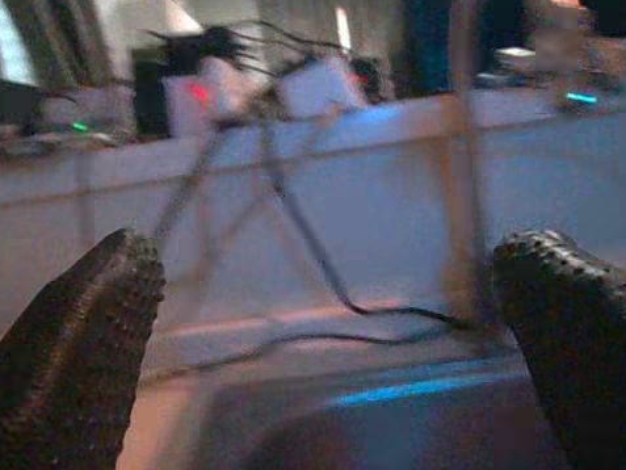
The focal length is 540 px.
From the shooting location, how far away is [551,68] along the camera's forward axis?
0.27 metres

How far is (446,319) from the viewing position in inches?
20.70

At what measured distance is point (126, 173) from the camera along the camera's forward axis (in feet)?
1.64

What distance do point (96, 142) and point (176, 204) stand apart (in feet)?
0.35

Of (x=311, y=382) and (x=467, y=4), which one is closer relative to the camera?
(x=467, y=4)

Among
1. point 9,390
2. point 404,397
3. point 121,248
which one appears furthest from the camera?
point 404,397

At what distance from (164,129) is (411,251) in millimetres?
287

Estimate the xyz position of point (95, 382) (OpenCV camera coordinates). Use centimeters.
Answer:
(-3.0, 2.0, 7.3)

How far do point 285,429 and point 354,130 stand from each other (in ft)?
0.88

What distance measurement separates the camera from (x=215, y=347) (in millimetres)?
547

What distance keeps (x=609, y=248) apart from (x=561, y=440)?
51.1 centimetres

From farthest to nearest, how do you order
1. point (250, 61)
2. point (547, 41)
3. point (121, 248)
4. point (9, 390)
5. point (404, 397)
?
point (250, 61), point (404, 397), point (547, 41), point (121, 248), point (9, 390)

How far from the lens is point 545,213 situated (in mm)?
520

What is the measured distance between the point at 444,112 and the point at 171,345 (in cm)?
35.6

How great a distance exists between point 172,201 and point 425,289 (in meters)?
0.26

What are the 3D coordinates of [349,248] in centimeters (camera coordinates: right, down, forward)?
(3.5, 1.3, 52.1)

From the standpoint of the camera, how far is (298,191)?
504mm

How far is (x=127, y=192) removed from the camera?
1.654ft

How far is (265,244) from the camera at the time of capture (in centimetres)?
52.1

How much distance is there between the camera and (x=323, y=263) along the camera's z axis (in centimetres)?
52.6

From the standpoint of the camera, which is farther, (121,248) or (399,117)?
(399,117)

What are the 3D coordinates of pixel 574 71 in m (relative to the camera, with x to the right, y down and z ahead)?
(0.131, -0.083, 0.270)

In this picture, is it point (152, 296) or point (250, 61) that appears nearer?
point (152, 296)
